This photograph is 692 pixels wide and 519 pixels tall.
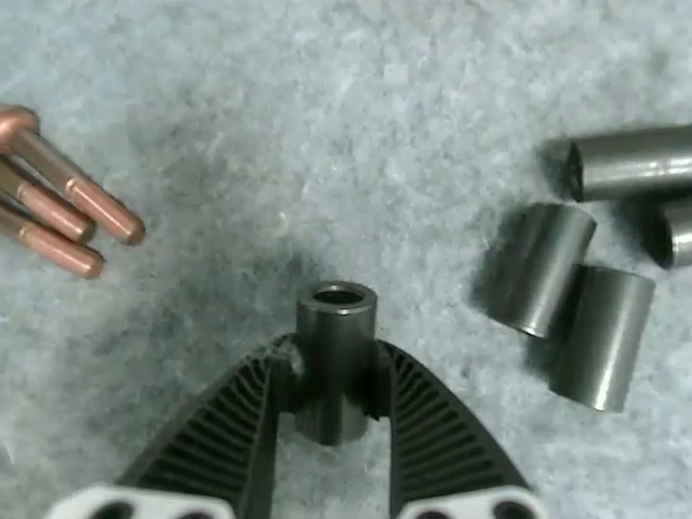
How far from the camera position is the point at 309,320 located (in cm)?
10.7

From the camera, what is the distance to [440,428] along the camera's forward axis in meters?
0.09

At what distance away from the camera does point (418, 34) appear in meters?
0.16

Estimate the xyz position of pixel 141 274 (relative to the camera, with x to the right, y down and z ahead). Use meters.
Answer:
(-0.075, 0.005, 0.169)

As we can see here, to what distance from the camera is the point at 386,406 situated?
11.2 cm

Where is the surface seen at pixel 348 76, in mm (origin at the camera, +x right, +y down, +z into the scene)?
(-4, -62, 166)

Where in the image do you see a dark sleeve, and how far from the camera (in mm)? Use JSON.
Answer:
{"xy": [336, 324], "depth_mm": 105}

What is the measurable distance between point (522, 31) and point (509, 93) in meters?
0.02

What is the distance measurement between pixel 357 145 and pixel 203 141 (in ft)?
0.18

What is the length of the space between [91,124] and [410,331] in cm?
14.3

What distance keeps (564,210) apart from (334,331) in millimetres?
71

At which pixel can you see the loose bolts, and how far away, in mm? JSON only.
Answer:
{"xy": [70, 211], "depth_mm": 175}

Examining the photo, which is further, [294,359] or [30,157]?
[30,157]

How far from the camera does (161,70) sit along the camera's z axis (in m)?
0.18

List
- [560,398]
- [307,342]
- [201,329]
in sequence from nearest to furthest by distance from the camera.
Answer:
[307,342] < [560,398] < [201,329]

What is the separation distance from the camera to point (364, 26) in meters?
0.17

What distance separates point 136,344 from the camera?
0.537 feet

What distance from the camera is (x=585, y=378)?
0.405 ft

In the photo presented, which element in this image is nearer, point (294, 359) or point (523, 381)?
point (294, 359)
